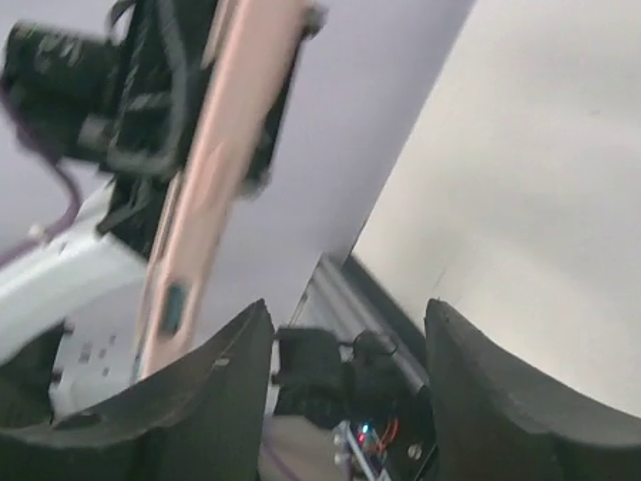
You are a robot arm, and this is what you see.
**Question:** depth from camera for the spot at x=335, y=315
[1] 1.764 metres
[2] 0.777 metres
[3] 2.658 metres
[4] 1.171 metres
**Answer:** [2] 0.777 metres

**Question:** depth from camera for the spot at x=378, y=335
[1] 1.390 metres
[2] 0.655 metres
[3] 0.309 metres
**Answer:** [2] 0.655 metres

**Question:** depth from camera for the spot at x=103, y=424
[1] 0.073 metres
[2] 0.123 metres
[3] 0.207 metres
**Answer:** [1] 0.073 metres

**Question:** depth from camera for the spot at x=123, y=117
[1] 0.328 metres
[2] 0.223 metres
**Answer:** [2] 0.223 metres

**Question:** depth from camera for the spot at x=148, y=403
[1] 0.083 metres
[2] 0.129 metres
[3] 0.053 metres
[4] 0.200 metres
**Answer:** [1] 0.083 metres

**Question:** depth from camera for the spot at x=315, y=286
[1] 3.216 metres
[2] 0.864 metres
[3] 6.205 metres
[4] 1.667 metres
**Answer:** [2] 0.864 metres

